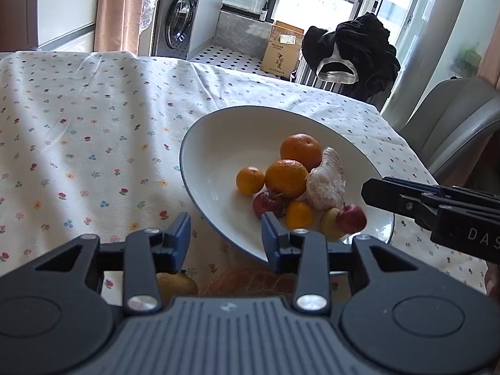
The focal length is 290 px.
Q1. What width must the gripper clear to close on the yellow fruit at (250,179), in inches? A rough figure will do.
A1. Approx. 1 inch

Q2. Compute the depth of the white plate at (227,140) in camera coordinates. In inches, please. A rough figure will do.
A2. Approx. 11 inches

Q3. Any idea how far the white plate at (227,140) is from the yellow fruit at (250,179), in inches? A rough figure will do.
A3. Approx. 2 inches

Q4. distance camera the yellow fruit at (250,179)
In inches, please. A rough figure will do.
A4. Approx. 10 inches

